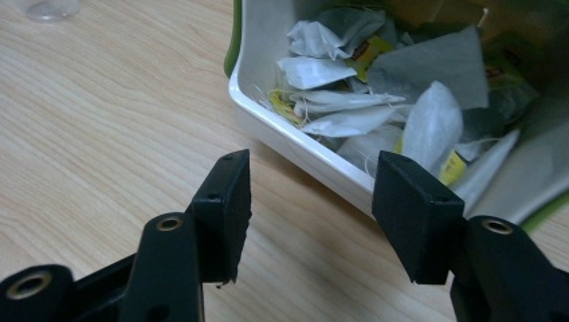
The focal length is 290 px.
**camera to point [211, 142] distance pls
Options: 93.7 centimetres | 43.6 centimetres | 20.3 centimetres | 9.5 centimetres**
20.3 centimetres

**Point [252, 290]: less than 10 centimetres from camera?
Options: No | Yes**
No

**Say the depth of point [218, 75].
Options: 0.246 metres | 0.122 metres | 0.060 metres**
0.246 metres

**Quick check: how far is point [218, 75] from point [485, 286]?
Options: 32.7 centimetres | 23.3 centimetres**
23.3 centimetres

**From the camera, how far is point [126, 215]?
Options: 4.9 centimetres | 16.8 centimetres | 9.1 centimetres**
16.8 centimetres

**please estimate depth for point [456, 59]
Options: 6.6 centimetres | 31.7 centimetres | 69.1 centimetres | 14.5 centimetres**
14.5 centimetres

